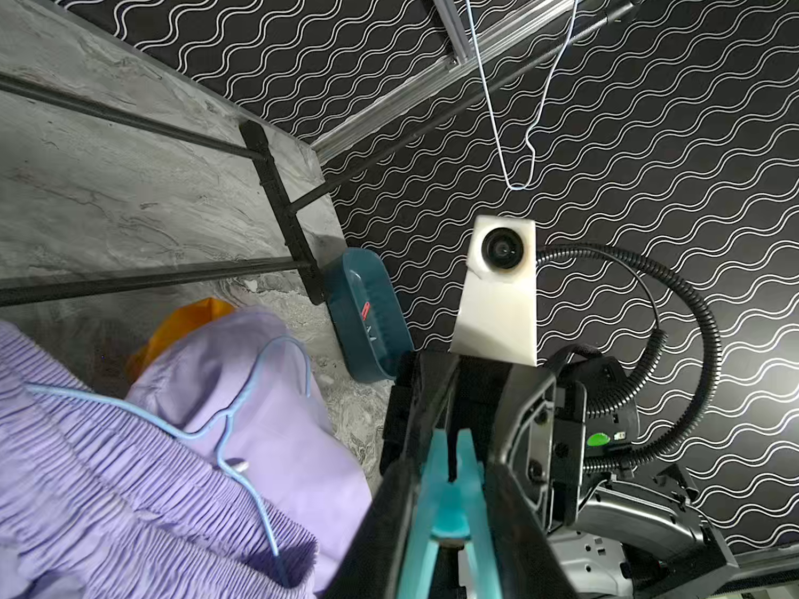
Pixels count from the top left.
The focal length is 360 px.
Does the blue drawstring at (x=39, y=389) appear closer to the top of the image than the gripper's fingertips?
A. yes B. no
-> A
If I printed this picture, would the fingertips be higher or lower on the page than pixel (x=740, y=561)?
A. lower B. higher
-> B
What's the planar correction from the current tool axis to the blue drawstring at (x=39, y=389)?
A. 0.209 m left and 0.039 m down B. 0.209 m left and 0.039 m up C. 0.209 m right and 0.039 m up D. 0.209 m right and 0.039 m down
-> A
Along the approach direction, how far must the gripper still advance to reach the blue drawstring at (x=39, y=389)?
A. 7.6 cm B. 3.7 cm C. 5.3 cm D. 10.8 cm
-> A
